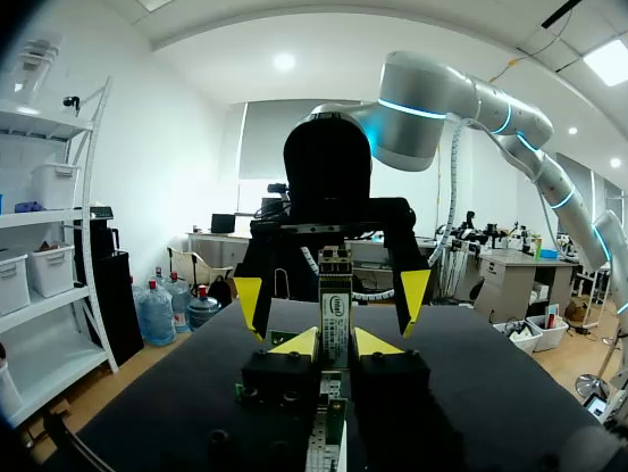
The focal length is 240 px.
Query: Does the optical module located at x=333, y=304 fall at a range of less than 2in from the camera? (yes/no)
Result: no
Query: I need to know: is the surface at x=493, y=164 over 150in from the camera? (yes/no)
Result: no
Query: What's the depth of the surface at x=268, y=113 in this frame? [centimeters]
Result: 301.7cm
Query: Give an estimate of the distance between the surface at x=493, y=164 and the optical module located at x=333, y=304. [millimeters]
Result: 3539mm
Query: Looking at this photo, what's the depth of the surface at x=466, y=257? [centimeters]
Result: 201.2cm
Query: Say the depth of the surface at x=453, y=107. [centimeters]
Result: 25.1cm
